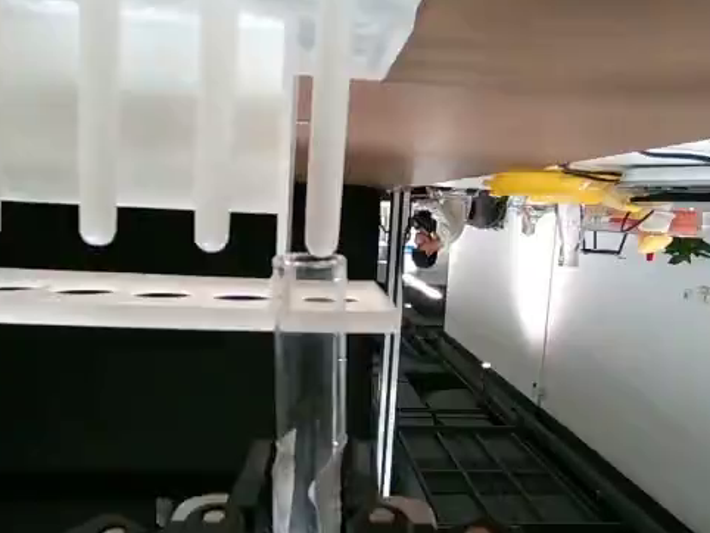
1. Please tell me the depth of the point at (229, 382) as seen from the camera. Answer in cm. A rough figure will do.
140 cm.
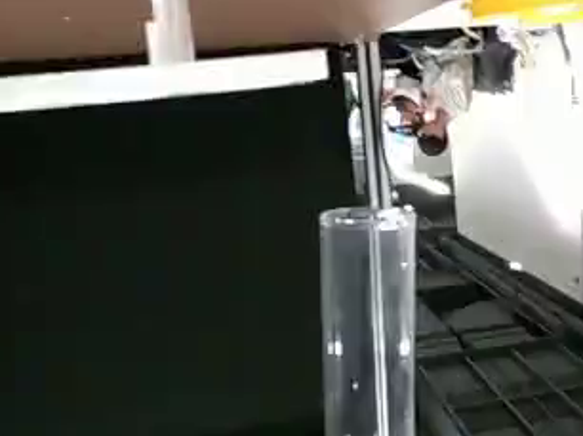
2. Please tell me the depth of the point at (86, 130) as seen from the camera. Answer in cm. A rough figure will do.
138 cm.
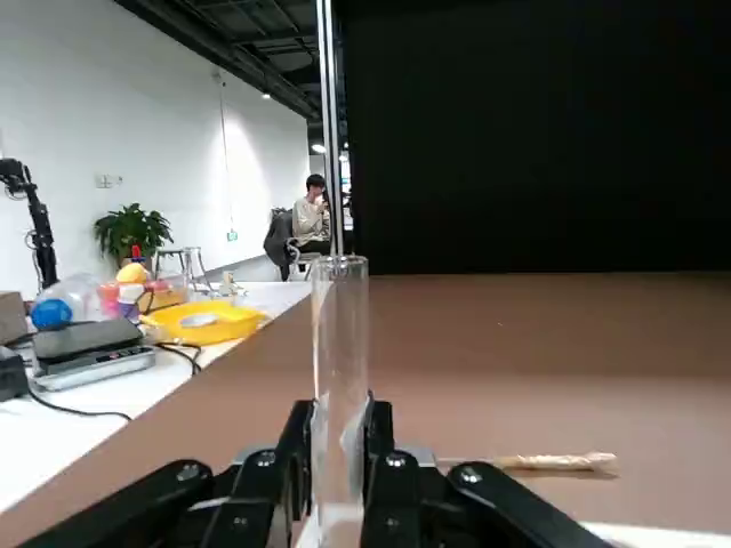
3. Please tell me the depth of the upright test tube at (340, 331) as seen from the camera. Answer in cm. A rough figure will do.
14 cm.
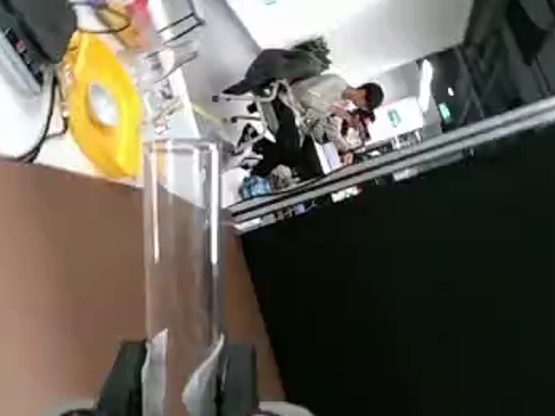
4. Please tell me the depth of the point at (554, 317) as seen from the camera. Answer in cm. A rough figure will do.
127 cm.
